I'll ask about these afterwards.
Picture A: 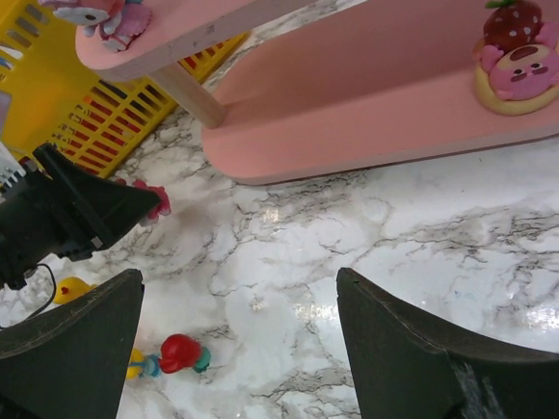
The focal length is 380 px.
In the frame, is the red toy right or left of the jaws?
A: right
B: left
B
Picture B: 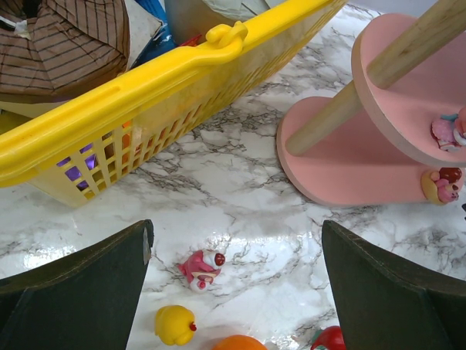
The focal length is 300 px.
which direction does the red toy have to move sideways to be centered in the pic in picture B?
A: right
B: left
B
